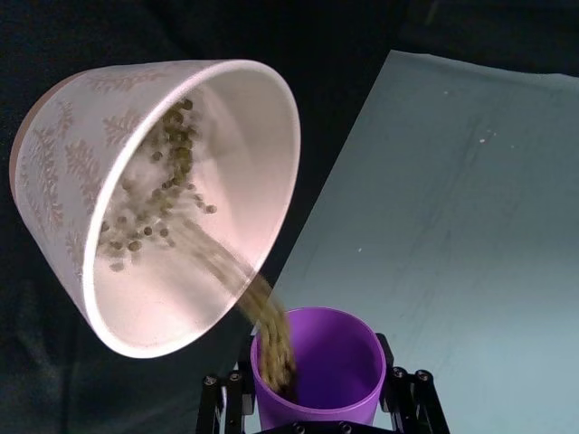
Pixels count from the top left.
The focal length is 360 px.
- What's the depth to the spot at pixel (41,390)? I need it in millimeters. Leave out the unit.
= 207
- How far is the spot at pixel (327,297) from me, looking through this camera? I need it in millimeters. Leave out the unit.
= 759
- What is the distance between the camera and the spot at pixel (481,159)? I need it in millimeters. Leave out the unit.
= 741
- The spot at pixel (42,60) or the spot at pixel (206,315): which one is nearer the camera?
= spot at pixel (42,60)
